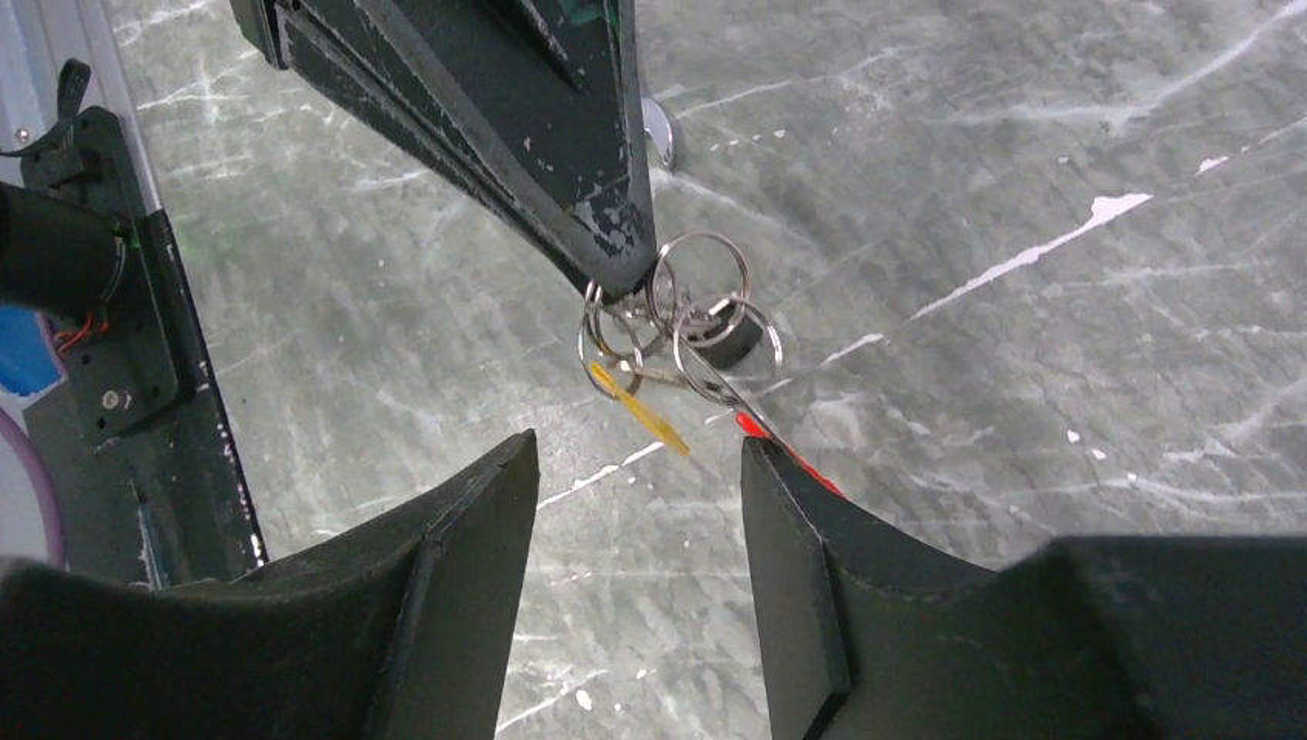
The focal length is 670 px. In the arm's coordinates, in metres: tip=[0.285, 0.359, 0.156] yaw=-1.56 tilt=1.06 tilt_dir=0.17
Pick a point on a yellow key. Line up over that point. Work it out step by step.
Yellow key: at (641, 412)
Spot straight below the gripper: (741, 465)
Error right in the picture ~ -0.041 m
Error up in the picture ~ 0.022 m
Picture right, in the arm's axes = (cos(yaw), sin(yaw)) = (cos(-1.56), sin(-1.56)) = (0.011, -1.000)
Picture up, in the arm's axes = (-sin(yaw), cos(yaw)) = (1.000, 0.011)
Move = error right * picture right + error up * picture up = -0.041 * (0.011, -1.000) + 0.022 * (1.000, 0.011) = (0.022, 0.041) m
Goal = tip + move = (0.285, 0.359) + (0.022, 0.041) = (0.307, 0.400) m
Distance to move = sqrt(0.022**2 + 0.041**2) = 0.047 m
Lined up already (within 0.02 m)? 0.047 >= 0.02, so no
